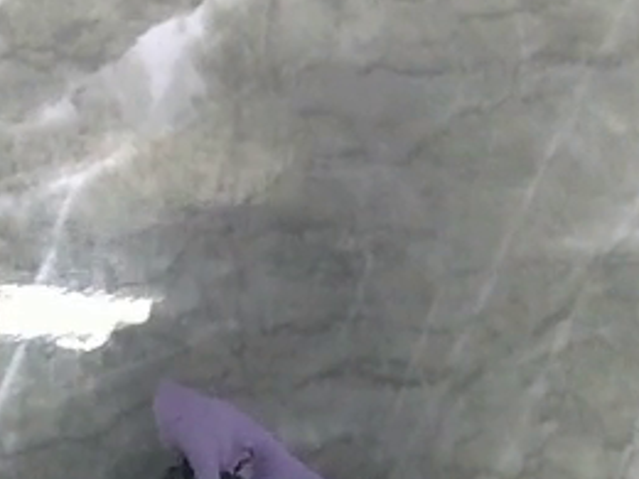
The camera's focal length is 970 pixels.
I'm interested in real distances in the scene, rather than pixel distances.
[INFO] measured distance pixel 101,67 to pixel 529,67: 67 millimeters.
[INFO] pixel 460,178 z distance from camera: 158 millimeters.
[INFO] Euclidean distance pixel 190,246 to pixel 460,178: 44 millimeters.
